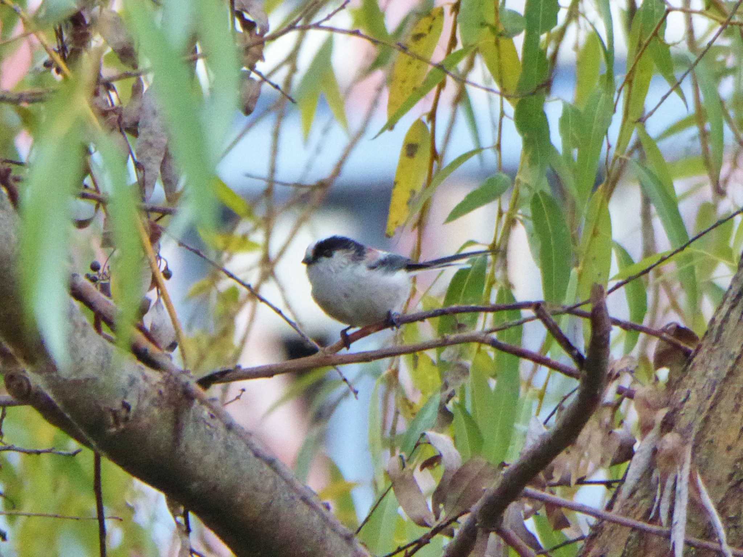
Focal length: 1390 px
Tell me how far into the scene the narrow lanceolate leaf at pixel (x=52, y=218) sits, measured from the camera.
53.0 cm
The point at (x=96, y=428) or the point at (x=529, y=98), farther from camera?
The point at (x=529, y=98)
How much distance separates the camera from the brown dried leaf at pixel (x=151, y=143)?
73.8 cm
How far does the point at (x=177, y=397) sit from the brown dried leaf at pixel (x=151, y=143)?
14.5 cm
